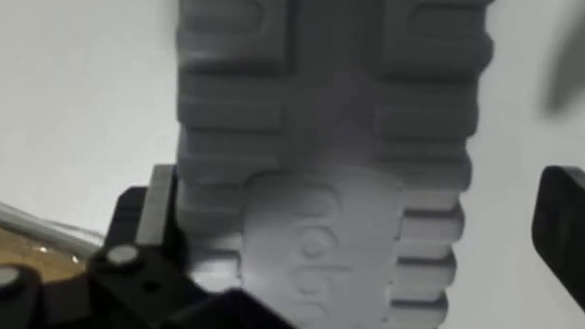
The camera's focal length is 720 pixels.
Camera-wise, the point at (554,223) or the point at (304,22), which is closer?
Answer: the point at (304,22)
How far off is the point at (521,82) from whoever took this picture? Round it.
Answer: 17cm
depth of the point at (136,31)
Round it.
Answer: 17cm
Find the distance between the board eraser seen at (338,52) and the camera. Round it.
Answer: 12cm
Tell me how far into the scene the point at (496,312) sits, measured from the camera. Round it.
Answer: 21cm
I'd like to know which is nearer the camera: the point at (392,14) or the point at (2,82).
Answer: the point at (392,14)
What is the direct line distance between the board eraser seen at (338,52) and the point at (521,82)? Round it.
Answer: 7cm
